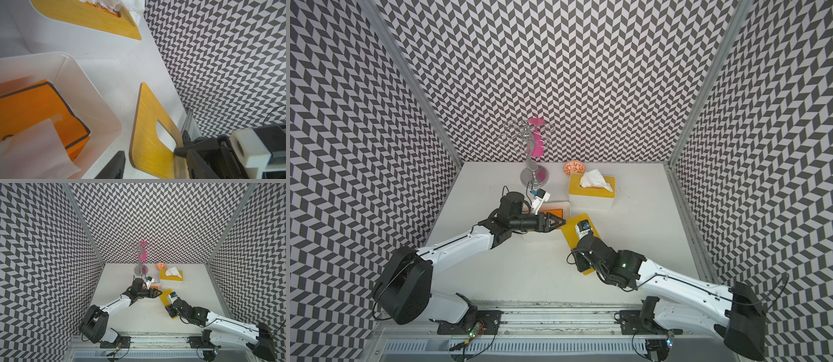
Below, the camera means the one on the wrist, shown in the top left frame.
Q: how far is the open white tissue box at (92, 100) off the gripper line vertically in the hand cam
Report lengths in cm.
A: Up by 0.9 cm
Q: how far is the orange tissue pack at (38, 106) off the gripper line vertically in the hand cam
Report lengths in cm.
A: Up by 2.9 cm
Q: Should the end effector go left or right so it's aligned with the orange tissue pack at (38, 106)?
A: Left
